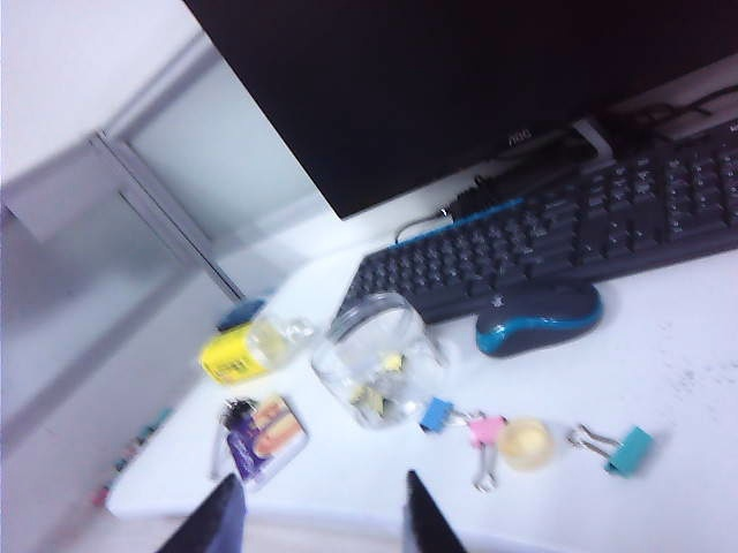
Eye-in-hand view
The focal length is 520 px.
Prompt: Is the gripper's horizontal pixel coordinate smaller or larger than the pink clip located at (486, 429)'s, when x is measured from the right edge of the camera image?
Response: larger

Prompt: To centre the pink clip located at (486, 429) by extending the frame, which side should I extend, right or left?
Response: right

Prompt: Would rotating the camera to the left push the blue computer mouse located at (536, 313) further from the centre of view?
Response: yes

